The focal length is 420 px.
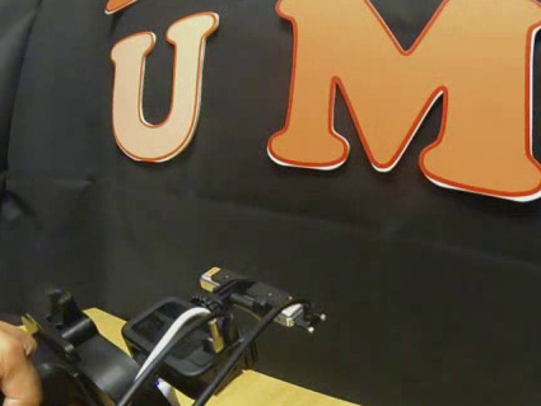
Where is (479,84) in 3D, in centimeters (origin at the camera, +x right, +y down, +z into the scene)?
(23.8, -16.8, 41.3)

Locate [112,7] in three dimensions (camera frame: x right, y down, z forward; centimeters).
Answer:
(-33.4, -51.2, 75.5)

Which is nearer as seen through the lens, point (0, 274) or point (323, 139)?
point (323, 139)

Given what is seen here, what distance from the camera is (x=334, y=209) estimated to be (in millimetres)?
536

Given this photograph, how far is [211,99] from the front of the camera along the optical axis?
626 mm

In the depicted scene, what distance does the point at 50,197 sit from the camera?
795 millimetres

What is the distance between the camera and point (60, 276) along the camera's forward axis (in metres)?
0.808

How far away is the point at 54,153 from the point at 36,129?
8.4 cm

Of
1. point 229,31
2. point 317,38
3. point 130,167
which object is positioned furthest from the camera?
point 130,167

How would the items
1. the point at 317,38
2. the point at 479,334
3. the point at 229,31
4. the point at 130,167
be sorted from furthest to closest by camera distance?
the point at 130,167, the point at 229,31, the point at 317,38, the point at 479,334

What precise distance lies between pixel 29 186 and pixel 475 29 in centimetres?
88.0

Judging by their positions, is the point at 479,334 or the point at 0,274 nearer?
the point at 479,334

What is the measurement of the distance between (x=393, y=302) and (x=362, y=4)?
45.5 cm

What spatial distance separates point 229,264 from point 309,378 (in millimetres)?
243

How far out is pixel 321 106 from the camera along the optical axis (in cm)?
52.8

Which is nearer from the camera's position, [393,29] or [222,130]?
[393,29]

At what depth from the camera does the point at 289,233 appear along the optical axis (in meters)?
0.575

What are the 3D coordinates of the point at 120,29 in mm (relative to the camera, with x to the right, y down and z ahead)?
(-301, -426, 739)

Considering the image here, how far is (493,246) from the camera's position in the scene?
42.8cm

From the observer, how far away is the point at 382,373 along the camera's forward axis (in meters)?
0.514

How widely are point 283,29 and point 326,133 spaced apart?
192 millimetres

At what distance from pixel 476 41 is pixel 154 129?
53.7 centimetres

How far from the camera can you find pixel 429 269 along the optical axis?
0.472 meters
